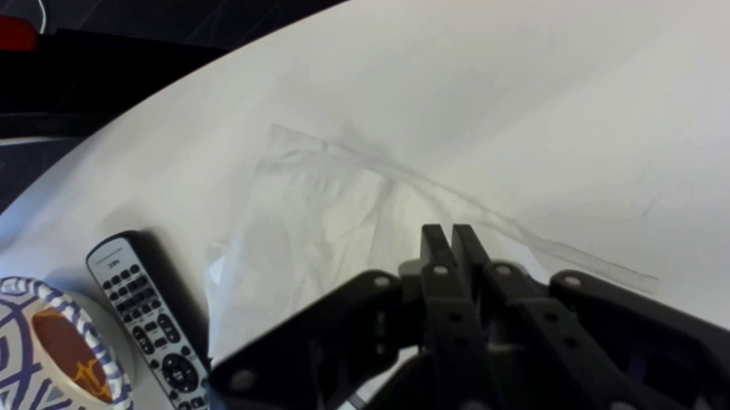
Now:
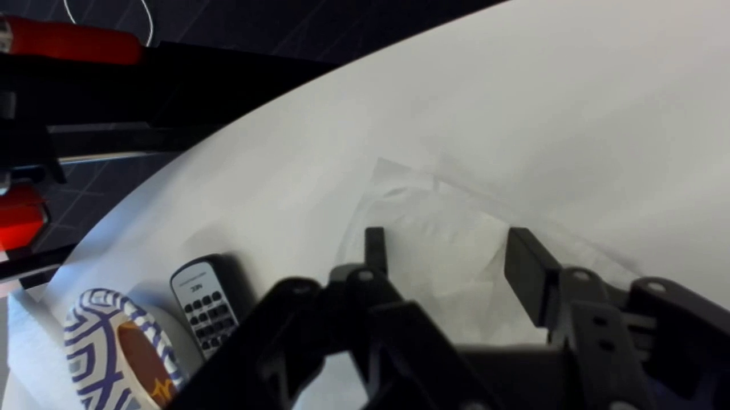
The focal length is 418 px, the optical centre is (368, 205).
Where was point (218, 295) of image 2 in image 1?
[136, 268]
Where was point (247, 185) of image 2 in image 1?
[158, 163]
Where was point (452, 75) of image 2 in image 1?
[332, 54]
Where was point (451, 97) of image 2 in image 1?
[333, 73]
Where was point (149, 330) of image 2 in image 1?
[67, 309]
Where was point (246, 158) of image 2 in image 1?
[155, 137]
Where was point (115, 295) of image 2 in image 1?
[28, 280]
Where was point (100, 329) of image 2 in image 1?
[12, 321]
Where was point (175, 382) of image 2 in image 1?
[100, 358]
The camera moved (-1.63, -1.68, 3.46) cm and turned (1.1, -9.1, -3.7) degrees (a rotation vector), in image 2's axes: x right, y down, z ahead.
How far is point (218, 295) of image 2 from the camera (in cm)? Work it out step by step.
In image 1: (136, 268)
Lens distortion: small
Corrected for the turn = (136, 268) rotated by (-1.1, 9.1, 3.7) degrees = (212, 259)
Shift in y = 259 − 295 = -36 px
Pixels from centre = 259 − 205 = 54 px
Depth = (focal length × move down − pixels from centre × move ahead) ÷ shift = (418 × (-1.68) − 54 × 3.46) ÷ (-36) = (-702.24 − 186.84) ÷ (-36) = -889.08 ÷ (-36) = 24.7 cm
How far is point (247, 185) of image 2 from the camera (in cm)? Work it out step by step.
In image 1: (158, 163)
Lens distortion: small
Corrected for the turn = (158, 163) rotated by (-1.1, 9.1, 3.7) degrees = (238, 163)
Shift in y = 163 − 185 = -22 px
Pixels from centre = 163 − 205 = -42 px
Depth = (focal length × move down − pixels from centre × move ahead) ÷ shift = (418 × (-1.68) − (-42) × 3.46) ÷ (-22) = (-702.24 − (-145.32)) ÷ (-22) = -556.92 ÷ (-22) = 25.3 cm
